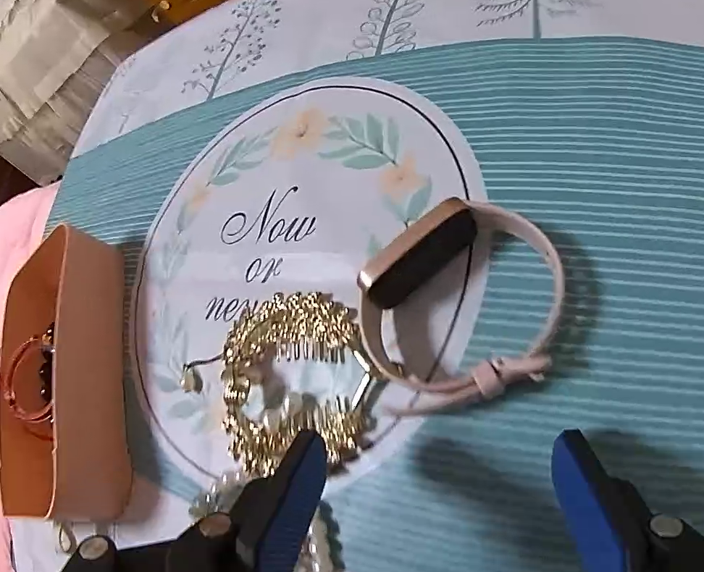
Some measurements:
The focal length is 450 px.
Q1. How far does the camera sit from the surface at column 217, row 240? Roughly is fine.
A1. 22 cm

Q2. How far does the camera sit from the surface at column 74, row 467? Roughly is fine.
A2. 18 cm

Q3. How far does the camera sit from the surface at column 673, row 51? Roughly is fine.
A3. 13 cm

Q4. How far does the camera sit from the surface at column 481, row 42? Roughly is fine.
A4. 18 cm

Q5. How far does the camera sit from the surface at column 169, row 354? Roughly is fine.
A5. 21 cm

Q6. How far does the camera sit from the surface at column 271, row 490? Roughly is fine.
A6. 9 cm

